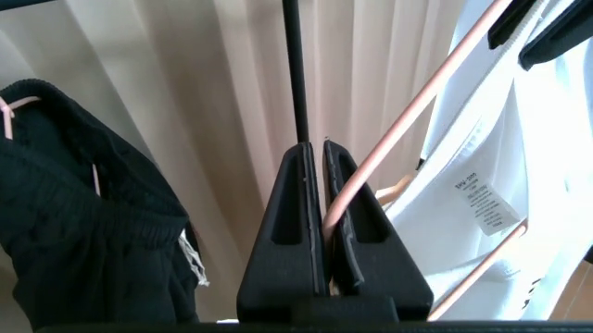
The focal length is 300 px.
Looking at this photo, is the point at column 456, row 34 farther from the camera than the point at column 56, row 96? Answer: Yes
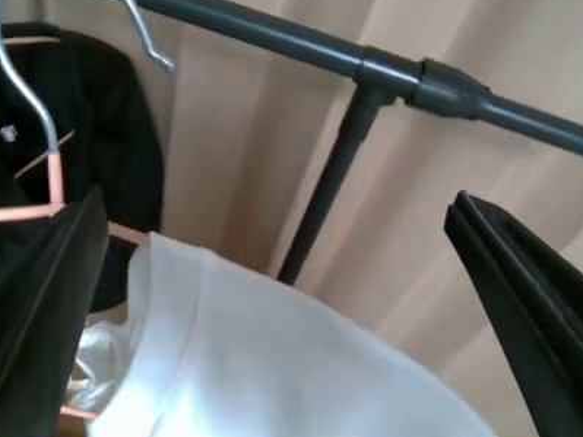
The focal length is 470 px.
Looking at this photo, is the point at column 463, row 247 farther from the camera than the point at column 446, row 322? Answer: No
